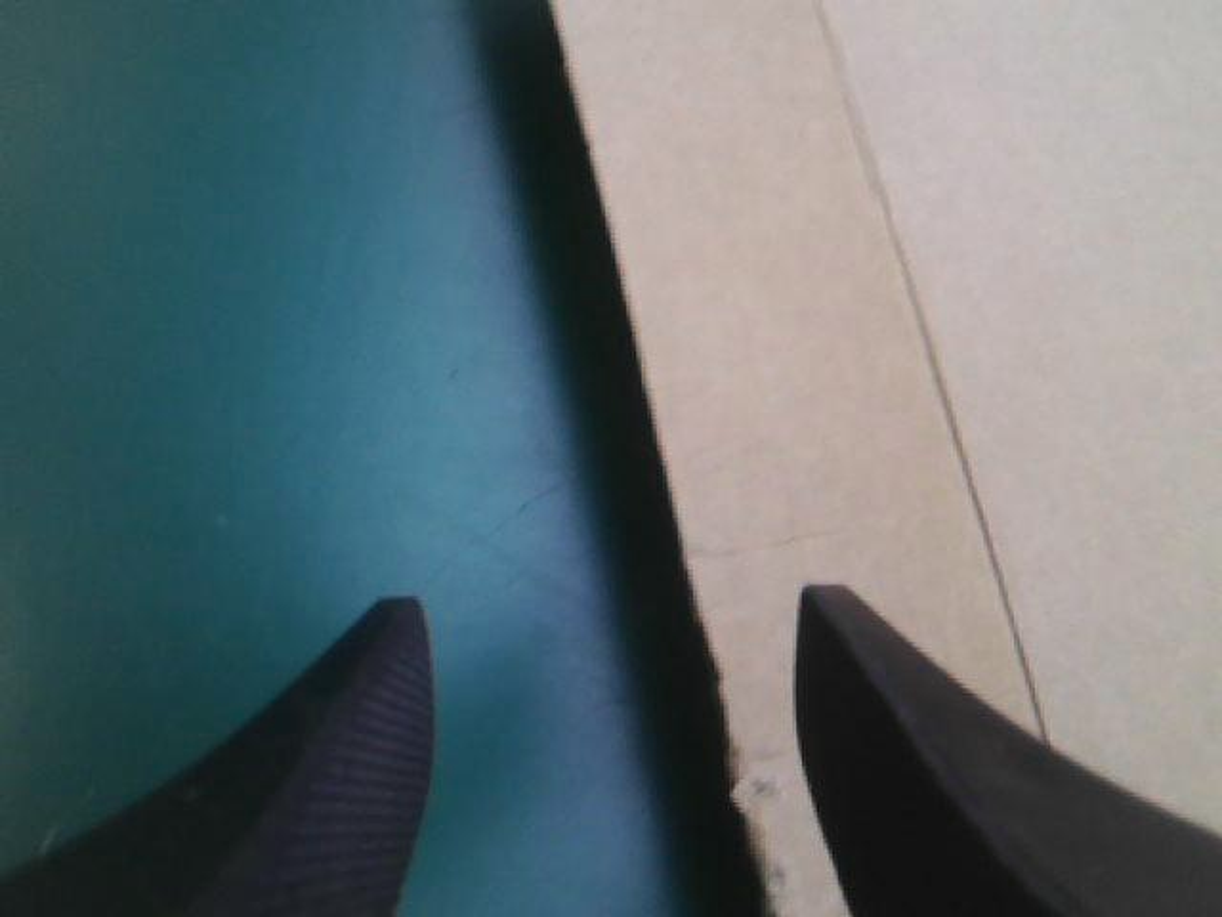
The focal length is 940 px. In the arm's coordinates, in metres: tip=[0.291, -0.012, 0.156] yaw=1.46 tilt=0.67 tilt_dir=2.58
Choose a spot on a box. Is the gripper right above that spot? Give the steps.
Box: pixel (993, 287)
Spot straight below the gripper: (485, 652)
Offset right in the image: about 0.138 m
Offset up in the image: about 0.091 m
Image right, in the arm's axes = (cos(yaw), sin(yaw)) = (cos(1.46), sin(1.46)) = (0.111, 0.994)
Image up, in the arm's axes = (-sin(yaw), cos(yaw)) = (-0.994, 0.111)
Move = offset right * image right + offset up * image up = 0.138 * (0.111, 0.994) + 0.091 * (-0.994, 0.111) = (-0.075, 0.147) m
New position = tip + move = (0.291, -0.012) + (-0.075, 0.147) = (0.216, 0.135) m
Length of the move = sqrt((-0.075)^2 + 0.147^2) = 0.165 m
Lined up (within 0.02 m)? 0.165 >= 0.02, so no
